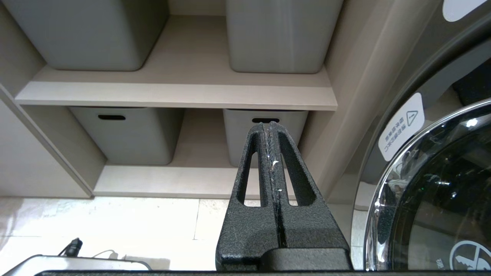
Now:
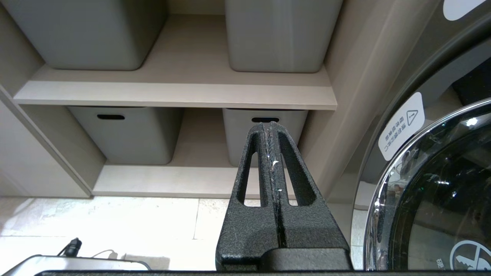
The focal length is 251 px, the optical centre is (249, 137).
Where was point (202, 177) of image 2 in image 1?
[203, 177]
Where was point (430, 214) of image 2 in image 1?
[430, 214]
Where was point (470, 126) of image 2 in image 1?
[469, 127]
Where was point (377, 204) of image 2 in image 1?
[377, 204]
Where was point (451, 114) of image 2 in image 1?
[450, 115]
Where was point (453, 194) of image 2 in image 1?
[453, 195]
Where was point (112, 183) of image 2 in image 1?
[112, 183]
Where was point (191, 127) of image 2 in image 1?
[191, 127]
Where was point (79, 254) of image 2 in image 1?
[79, 254]
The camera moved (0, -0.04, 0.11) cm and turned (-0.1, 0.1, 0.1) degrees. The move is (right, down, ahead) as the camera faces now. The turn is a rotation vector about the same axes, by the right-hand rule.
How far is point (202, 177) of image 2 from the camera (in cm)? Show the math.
Same point in image 1: (203, 177)
Lens distortion: small
Corrected for the turn = (203, 177) rotated by (0.1, -0.1, -0.1) degrees = (203, 177)
Disparity in x = 203 - 202 = 1 px, too small to triangulate
Depth ≈ 89.4 cm
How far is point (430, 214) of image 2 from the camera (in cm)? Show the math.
Same point in image 1: (430, 214)
Lens distortion: small
Corrected for the turn = (430, 214) rotated by (0.1, -0.1, -0.1) degrees = (429, 213)
Disparity in x = 429 - 430 = -1 px, too small to triangulate
Depth ≈ 31.8 cm
